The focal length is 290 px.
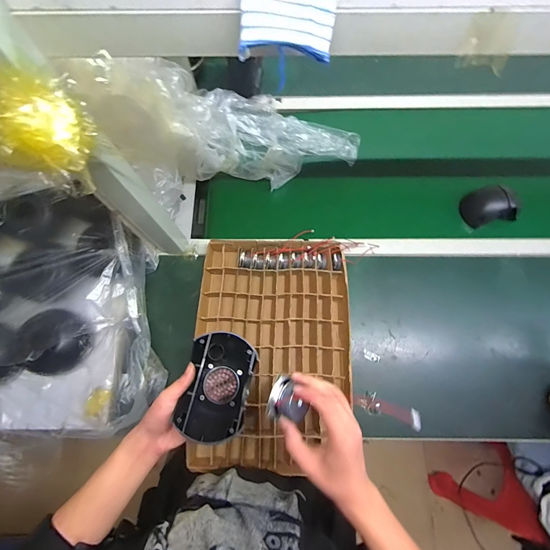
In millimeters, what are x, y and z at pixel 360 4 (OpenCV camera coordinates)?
(72, -228, 245)

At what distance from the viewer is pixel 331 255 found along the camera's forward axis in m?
0.651

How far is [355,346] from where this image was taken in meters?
0.645

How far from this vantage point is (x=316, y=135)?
78.9 centimetres

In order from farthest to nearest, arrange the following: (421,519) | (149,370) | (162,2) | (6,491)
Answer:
(6,491) → (421,519) → (149,370) → (162,2)

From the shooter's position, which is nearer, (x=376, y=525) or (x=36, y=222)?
(x=376, y=525)

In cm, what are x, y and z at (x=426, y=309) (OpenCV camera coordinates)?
(35.5, 8.0, 68.0)

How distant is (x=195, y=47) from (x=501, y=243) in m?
0.761

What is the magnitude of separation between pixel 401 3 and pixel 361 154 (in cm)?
62.1

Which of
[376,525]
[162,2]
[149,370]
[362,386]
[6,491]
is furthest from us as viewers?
[6,491]

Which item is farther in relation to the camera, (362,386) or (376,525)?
(362,386)

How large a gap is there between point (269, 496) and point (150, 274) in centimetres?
49.5

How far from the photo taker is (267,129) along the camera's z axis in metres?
0.790

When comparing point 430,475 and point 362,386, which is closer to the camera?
point 362,386

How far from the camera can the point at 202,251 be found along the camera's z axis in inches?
28.42

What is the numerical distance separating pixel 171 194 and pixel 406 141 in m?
0.642

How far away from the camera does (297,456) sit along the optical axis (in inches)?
12.59

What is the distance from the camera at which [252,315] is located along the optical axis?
668 mm

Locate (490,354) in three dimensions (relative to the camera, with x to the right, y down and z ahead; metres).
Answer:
(0.497, 0.185, 0.671)

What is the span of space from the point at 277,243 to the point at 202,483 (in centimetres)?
46.1

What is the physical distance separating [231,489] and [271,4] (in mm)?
566

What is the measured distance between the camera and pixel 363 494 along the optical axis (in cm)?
31.6

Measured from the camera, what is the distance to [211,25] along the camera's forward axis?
281mm
